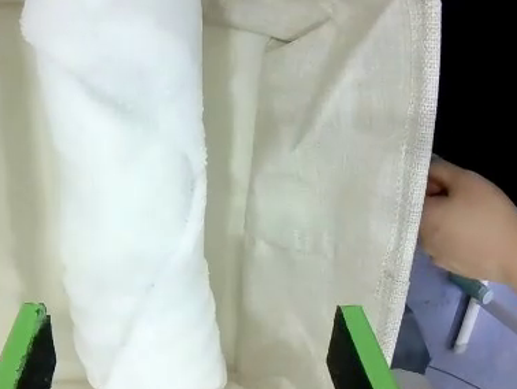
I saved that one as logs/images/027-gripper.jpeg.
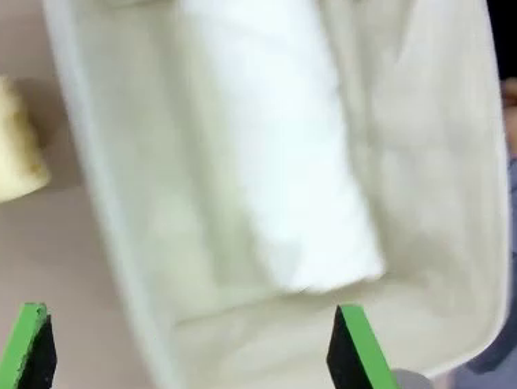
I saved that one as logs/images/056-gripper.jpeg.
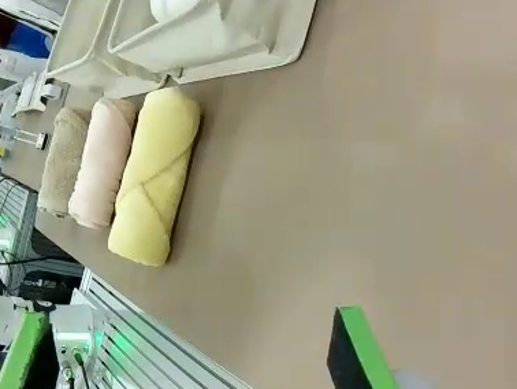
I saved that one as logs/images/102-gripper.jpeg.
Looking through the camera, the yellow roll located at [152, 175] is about 59.6 cm away.
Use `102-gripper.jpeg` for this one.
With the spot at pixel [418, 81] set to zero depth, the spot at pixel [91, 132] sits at 37.7 cm.
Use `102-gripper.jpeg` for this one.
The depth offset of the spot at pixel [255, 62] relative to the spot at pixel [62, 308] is -50.9 cm.
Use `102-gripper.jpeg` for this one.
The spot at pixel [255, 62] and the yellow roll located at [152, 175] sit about 18.5 cm from each other.
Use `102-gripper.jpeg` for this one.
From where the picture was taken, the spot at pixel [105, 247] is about 78.9 cm away.
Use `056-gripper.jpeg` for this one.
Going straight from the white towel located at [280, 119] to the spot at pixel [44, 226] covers 18.3 cm.
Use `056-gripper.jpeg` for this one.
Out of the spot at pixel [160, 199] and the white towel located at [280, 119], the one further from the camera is the spot at pixel [160, 199].
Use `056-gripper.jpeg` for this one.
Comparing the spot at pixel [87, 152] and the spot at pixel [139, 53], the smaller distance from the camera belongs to the spot at pixel [87, 152].
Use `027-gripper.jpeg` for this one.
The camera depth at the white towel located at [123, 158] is 18.7 cm.
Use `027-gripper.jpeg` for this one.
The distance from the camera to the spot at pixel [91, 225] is 20.0 cm.
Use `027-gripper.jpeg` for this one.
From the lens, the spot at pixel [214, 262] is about 30.6 cm away.
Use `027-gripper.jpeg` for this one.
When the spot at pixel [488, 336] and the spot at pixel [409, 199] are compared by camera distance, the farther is the spot at pixel [488, 336].
